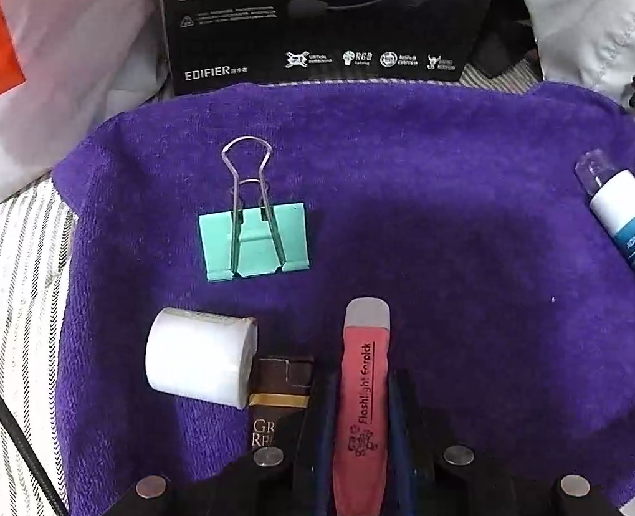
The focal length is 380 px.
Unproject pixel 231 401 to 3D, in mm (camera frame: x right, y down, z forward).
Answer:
(-27, 44, 110)

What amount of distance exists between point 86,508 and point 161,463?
0.03 metres

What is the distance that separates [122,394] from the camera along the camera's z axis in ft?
0.35

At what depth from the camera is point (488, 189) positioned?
0.19 m

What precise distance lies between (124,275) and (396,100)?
15.0 centimetres

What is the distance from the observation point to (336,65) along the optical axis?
0.763 feet

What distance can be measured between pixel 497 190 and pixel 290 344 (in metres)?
0.14

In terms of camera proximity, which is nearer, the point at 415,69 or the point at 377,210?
the point at 377,210

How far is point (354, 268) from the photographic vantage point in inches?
6.19

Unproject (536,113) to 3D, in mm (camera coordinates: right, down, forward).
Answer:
(133, -93, 198)

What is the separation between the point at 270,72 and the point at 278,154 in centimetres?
8.5

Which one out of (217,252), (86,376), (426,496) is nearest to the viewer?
(426,496)

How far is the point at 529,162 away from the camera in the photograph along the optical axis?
0.674ft

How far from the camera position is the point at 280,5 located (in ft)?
0.61

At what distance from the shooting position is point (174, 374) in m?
0.11

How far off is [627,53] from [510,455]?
0.871ft

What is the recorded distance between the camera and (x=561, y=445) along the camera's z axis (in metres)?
0.12

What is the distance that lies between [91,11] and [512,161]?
245mm

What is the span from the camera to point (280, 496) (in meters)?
0.07

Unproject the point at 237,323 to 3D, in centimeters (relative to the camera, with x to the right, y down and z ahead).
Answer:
(-2.5, 2.0, 11.4)

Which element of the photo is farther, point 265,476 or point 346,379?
point 346,379

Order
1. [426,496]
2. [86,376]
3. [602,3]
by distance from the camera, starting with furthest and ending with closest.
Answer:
[602,3] → [86,376] → [426,496]

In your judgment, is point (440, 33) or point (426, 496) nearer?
point (426, 496)
